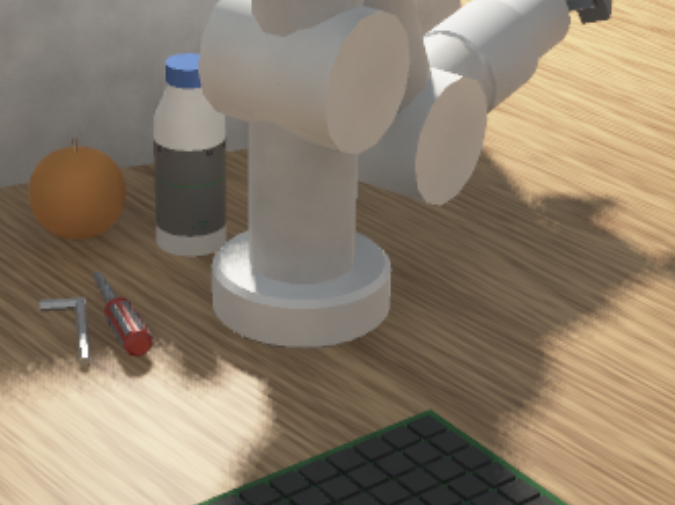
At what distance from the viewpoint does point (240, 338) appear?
1.101 m

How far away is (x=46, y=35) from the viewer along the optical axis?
4.097 ft

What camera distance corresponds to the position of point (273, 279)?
3.598 ft

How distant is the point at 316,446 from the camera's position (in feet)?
3.270

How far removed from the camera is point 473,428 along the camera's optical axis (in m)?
1.017

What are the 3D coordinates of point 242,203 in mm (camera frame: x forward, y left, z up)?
(1272, 69, 36)

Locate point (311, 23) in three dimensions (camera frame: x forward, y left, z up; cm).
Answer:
(101.4, 1.5, 13.2)

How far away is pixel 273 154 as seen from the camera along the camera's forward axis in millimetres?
1057

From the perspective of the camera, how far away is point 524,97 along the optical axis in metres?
1.461

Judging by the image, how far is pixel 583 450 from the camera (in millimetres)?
999

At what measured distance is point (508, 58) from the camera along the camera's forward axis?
3.964 feet
